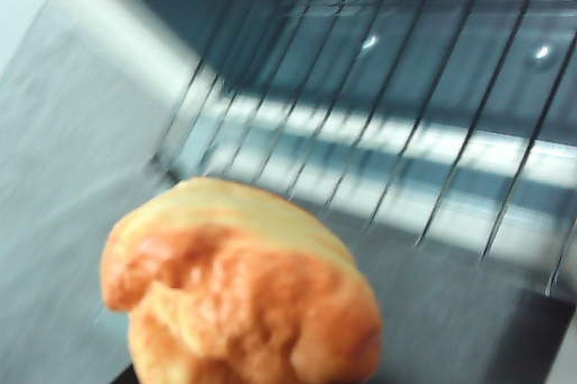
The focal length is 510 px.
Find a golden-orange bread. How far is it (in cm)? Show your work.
Pixel: (251, 305)
Endpoints: (138, 378), (362, 275)
Size in pixels = √((362 - 138)² + (378 - 275)²) = 247 px
True size ≈ 4.0 cm
Distance = focal length · true size / size in pixels = 510 · 4.0 / 247 = 8.3 cm
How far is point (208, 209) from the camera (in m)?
0.091
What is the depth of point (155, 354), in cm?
7.9
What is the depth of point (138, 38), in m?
0.310
